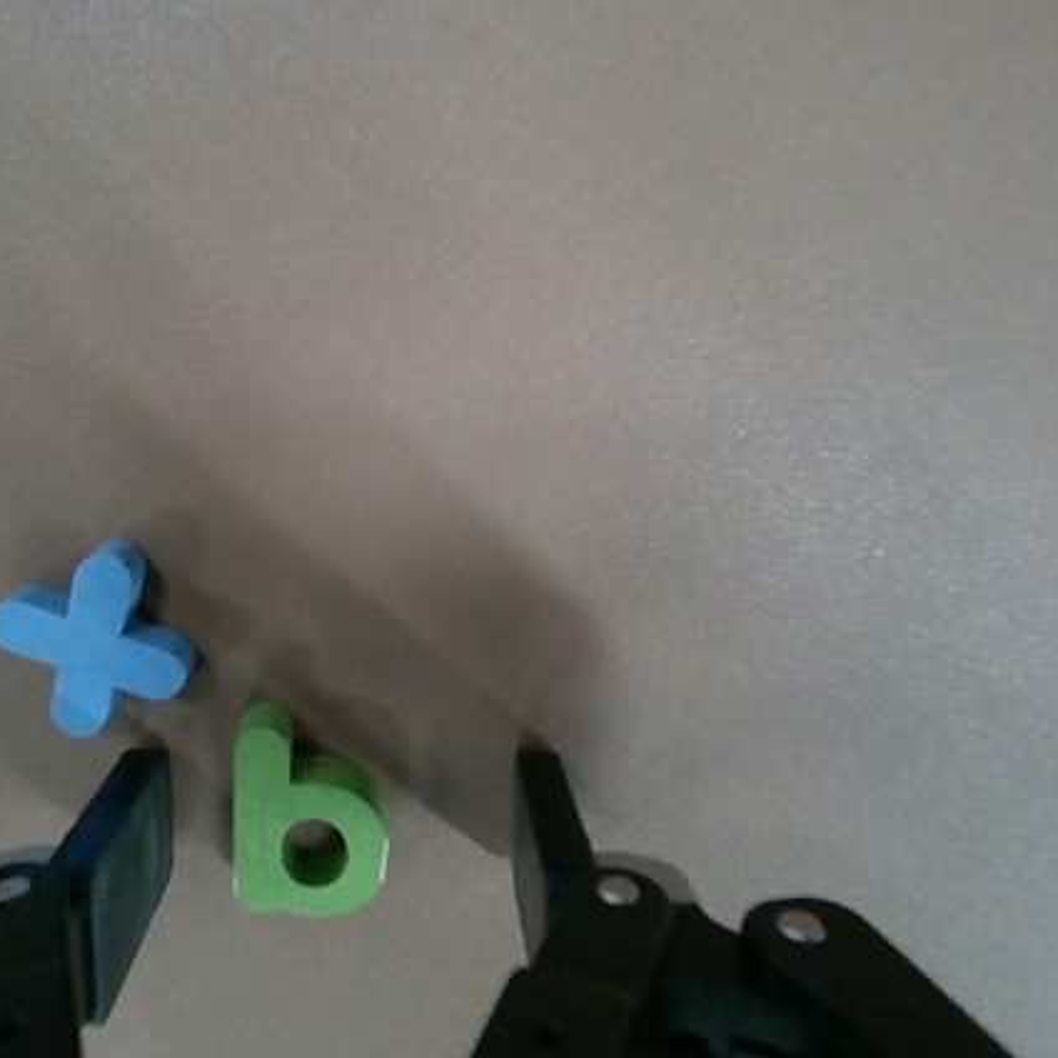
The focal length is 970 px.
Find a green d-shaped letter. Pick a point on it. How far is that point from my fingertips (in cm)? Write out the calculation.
Where the fingertips would meet: at (336, 835), depth ≈ 16.4 cm
Green d-shaped letter: at (308, 814), depth ≈ 14.3 cm
Ahead = object depth − fingertip depth = 14.3 − 16.4 = -2.1 cm
Right of the fingertips ≈ -0.3 cm
Down from the fingertips ≈ -1.1 cm
Total distance = √(ahead² + right² + down²) = √((-2.1)² + (-0.3)² + (-1.1)²) = 2.4 cm
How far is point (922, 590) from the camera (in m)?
0.141
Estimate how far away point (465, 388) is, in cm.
13.6
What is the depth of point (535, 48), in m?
0.126
